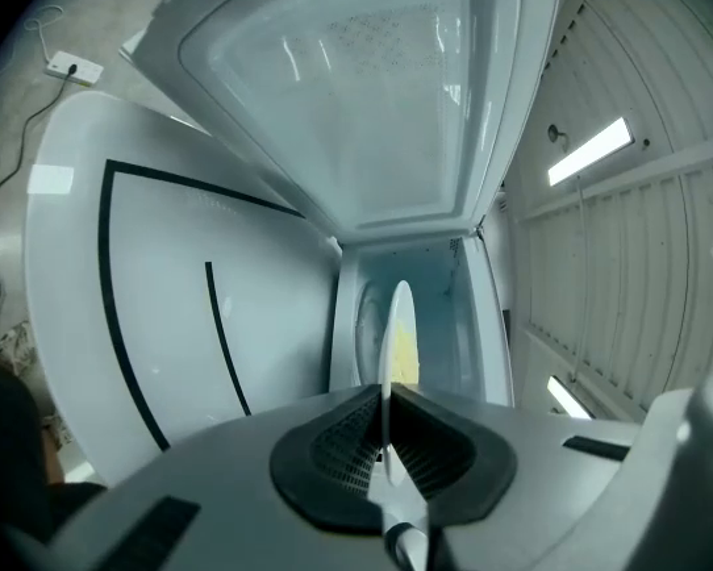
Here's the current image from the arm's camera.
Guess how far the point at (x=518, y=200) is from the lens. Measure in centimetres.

258.5

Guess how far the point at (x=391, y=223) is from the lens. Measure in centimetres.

28.8

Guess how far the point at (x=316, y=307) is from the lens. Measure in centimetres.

27.9

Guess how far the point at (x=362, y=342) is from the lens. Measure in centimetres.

30.6

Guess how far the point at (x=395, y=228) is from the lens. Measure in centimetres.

29.6

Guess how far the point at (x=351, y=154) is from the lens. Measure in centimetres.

15.6

